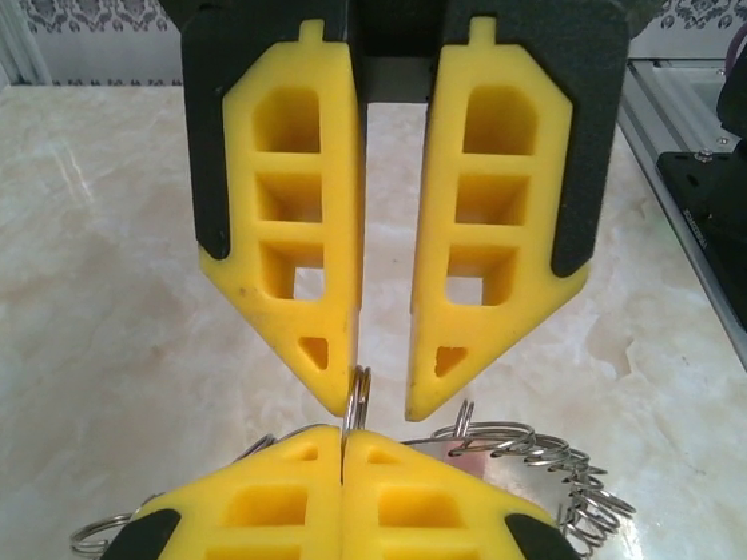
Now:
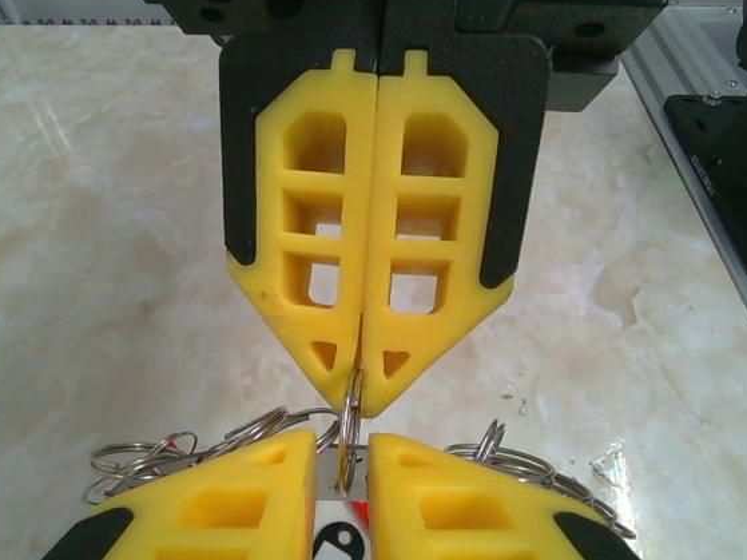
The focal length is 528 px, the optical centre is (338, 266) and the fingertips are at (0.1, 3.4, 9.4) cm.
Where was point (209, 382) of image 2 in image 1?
[214, 426]
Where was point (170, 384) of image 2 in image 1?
[176, 426]
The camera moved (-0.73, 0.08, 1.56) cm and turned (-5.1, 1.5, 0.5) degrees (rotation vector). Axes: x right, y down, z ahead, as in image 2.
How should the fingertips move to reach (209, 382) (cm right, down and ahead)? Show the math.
Match in image 1: (214, 426)
Lens distortion: small
Without the rotation = (214, 426) rotated by (5.1, -1.5, -0.5) degrees = (203, 378)
Disparity in x = 203 - 209 = -6 px, too small to triangulate
Depth by eye ≈ 28.8 cm
Right of the camera = (x - centre x) · depth / focal length = (209 - 338) · 28.8 / 528 = -7.0 cm
Down from the camera = (y - centre y) · depth / focal length = (382 - 266) · 28.8 / 528 = 6.3 cm
Offset = (right, down, depth) - fingertips = (-7.0, 6.3, 28.8) - (0.1, 3.4, 9.4) = (-7.1, 2.9, 19.4) cm
Between the fingers? no
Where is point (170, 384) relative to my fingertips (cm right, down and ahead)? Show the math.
Match in image 1: (176, 426)
Lens distortion: small
Without the rotation = (176, 426) rotated by (5.1, -1.5, -0.5) degrees = (166, 378)
Disparity in y = 378 - 384 = -6 px, too small to triangulate
Depth by eye ≈ 28.8 cm
Right of the camera = (x - centre x) · depth / focal length = (170 - 338) · 28.8 / 528 = -9.2 cm
Down from the camera = (y - centre y) · depth / focal length = (384 - 266) · 28.8 / 528 = 6.4 cm
Offset = (right, down, depth) - fingertips = (-9.2, 6.4, 28.8) - (0.1, 3.4, 9.4) = (-9.3, 3.0, 19.4) cm
Between the fingers? no
